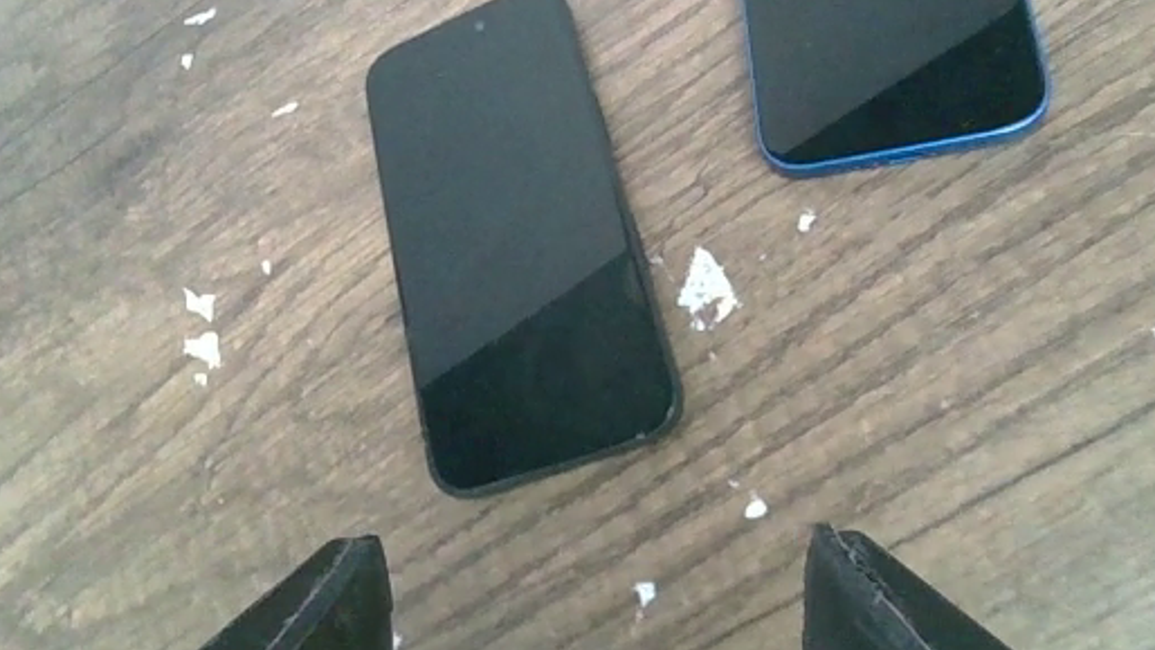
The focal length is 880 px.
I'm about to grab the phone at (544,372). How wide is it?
0.073 m
